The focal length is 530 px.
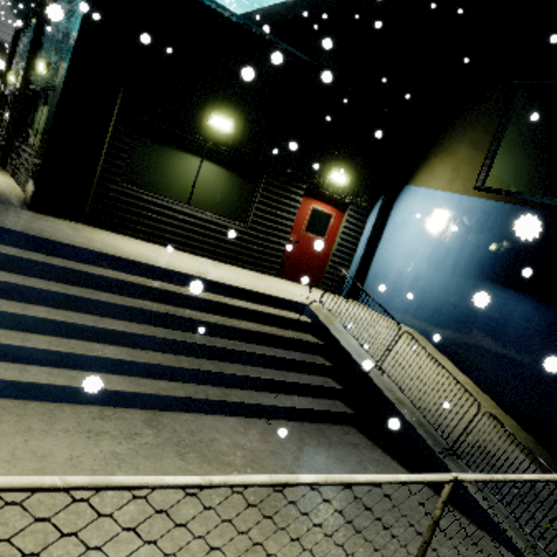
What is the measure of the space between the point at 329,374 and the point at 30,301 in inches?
202

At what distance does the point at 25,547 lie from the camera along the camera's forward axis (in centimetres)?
407

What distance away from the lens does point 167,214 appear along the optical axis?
11990 millimetres

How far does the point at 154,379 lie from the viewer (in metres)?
7.62

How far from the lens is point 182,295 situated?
9.13 metres

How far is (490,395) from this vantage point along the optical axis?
1082 centimetres

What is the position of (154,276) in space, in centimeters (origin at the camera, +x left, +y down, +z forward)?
(209, 0, 935)

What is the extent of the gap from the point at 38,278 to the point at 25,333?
114 centimetres

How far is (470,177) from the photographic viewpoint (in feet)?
41.6

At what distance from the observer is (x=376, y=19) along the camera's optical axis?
16.9m

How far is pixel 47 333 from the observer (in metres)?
7.27

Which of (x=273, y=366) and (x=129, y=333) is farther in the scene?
(x=273, y=366)

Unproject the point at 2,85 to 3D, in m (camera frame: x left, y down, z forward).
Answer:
(11.32, -7.94, 23.70)

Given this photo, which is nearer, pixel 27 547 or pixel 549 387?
pixel 27 547

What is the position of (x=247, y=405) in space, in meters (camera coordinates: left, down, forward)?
(0.44, 1.92, 7.90)

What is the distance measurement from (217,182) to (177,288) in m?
3.92

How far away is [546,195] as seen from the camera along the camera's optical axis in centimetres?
1100

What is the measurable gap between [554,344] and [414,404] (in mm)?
3665

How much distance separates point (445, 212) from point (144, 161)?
7.18 m

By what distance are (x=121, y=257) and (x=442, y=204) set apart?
26.6 feet

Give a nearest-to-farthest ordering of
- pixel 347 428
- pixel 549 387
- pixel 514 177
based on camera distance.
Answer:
pixel 347 428, pixel 549 387, pixel 514 177

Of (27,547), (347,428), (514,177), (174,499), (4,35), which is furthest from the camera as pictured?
(4,35)

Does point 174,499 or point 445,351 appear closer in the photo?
point 174,499
